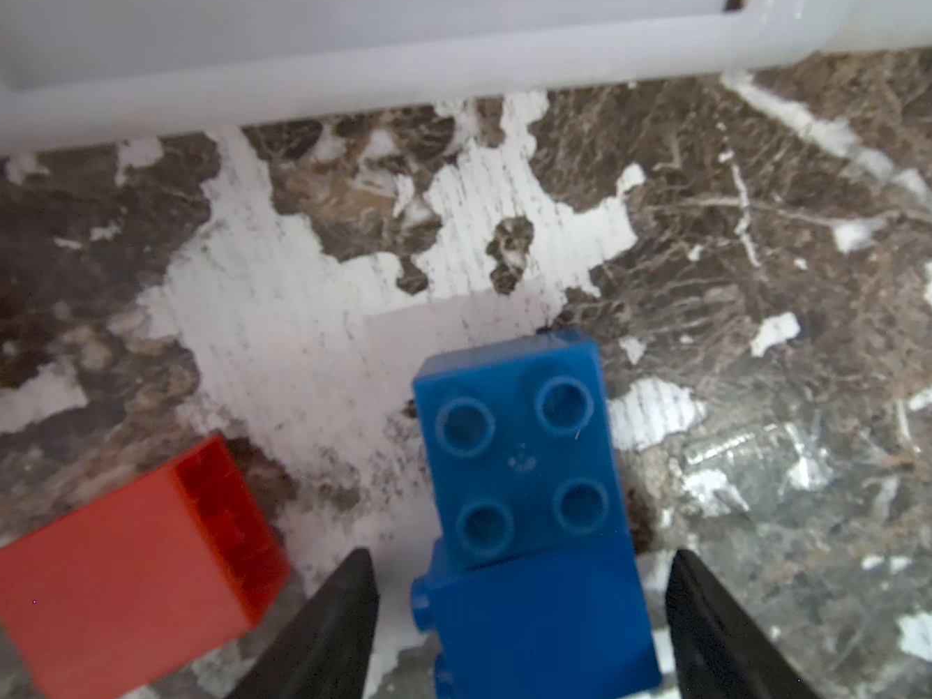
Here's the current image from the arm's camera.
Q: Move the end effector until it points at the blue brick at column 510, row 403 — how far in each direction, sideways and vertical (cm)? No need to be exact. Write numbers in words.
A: Zero centimetres to the left / four centimetres up
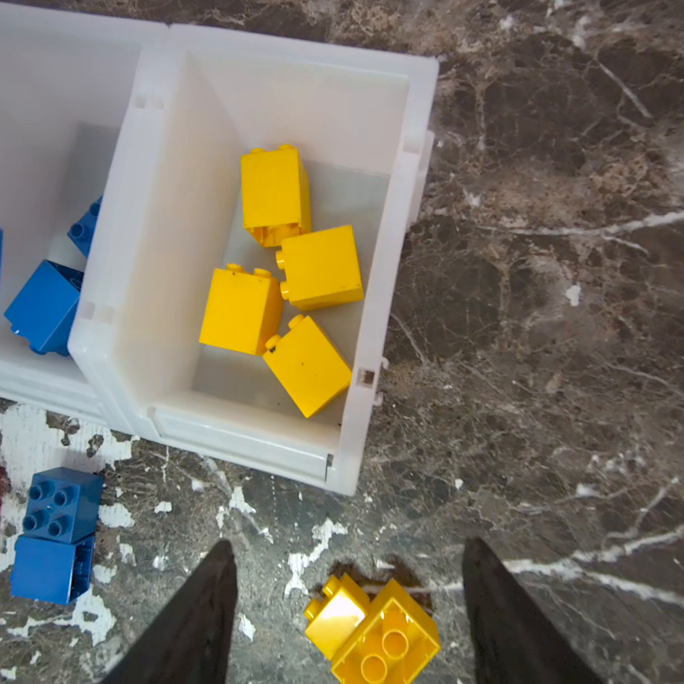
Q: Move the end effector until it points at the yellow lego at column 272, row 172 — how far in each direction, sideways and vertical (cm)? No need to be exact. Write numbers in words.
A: Four centimetres to the left / seven centimetres up
